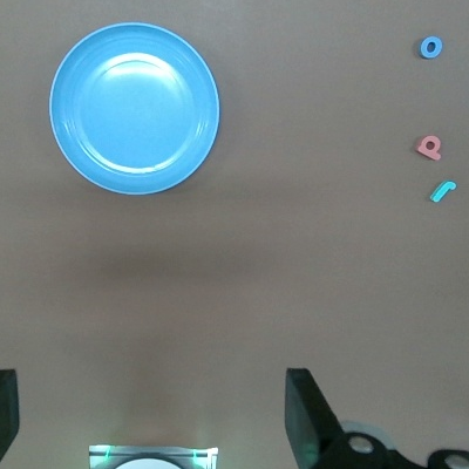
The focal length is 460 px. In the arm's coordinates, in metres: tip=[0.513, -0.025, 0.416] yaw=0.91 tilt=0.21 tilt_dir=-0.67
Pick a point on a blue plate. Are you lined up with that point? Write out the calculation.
Blue plate: pixel (133, 108)
Where the gripper would land: (172, 159)
Offset right in the picture ≈ -0.046 m
Offset up in the picture ≈ 0.062 m
Picture right, in the arm's axes = (cos(yaw), sin(yaw)) = (cos(0.91), sin(0.91)) = (0.614, 0.790)
Picture up, in the arm's axes = (-sin(yaw), cos(yaw)) = (-0.790, 0.614)
Move = offset right × picture right + offset up × picture up = -0.046 × (0.614, 0.790) + 0.062 × (-0.790, 0.614) = (-0.077, 0.002) m
Goal = tip + move = (0.513, -0.025) + (-0.077, 0.002) = (0.436, -0.023) m
Distance to move = √((-0.077)² + 0.002²) = 0.077 m
Lined up (within 0.02 m)? 0.077 ≥ 0.02, so no
